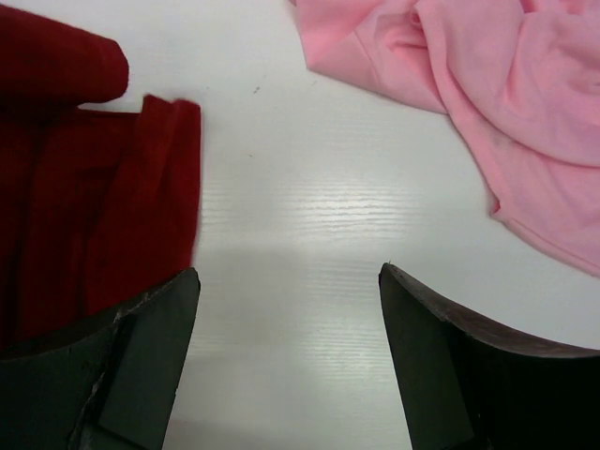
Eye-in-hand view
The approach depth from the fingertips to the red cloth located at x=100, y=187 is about 115 millimetres.
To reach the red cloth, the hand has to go left.
